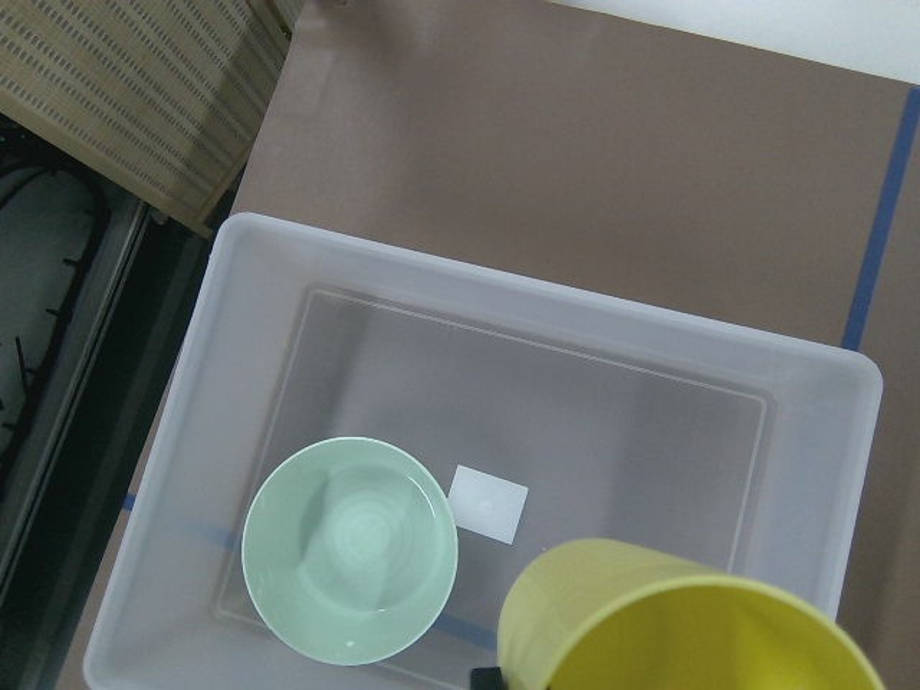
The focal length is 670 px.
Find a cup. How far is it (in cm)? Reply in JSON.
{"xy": [690, 624], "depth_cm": 20.1}
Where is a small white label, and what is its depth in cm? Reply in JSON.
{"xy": [489, 503], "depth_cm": 40.2}
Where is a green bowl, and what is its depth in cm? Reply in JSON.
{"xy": [350, 549], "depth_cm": 40.5}
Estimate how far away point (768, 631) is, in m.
0.19
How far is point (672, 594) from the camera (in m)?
0.20
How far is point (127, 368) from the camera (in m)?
1.35
